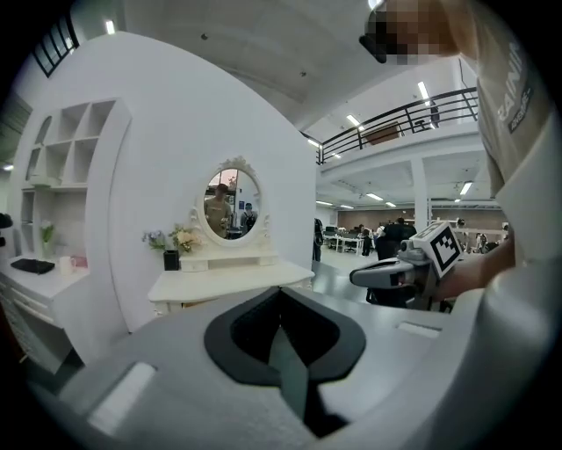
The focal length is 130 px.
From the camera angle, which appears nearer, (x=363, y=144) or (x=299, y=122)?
(x=363, y=144)

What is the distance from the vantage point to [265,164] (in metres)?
1.16

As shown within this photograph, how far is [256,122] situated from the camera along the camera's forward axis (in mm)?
1104

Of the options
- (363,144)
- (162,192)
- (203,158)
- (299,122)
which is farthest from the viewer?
(299,122)

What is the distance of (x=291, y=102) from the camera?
3.79 m

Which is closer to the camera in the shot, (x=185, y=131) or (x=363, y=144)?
(x=185, y=131)

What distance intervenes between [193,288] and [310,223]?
50.09 inches

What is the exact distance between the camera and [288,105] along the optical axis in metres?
3.89

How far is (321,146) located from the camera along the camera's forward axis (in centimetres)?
381.4

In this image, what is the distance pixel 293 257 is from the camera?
1357mm

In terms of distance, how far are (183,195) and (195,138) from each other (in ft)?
1.54

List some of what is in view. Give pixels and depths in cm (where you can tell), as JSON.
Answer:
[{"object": "oval mirror", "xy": [233, 201]}, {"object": "table", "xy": [229, 281], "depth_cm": 72.3}]

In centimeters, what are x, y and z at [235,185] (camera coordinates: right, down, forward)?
(-37.3, -31.4, 106.2)

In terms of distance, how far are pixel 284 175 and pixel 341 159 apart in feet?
9.36

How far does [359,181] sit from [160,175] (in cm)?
483.8

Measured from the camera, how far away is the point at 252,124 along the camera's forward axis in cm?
108.0

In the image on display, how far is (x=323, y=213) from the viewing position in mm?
5448

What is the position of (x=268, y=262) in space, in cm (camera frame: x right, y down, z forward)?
(-9.8, 31.9, 105.3)
